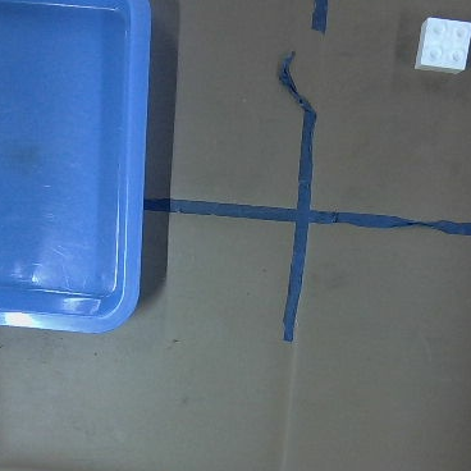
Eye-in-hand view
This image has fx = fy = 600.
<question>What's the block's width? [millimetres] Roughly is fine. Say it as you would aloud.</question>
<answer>thirty-three millimetres</answer>
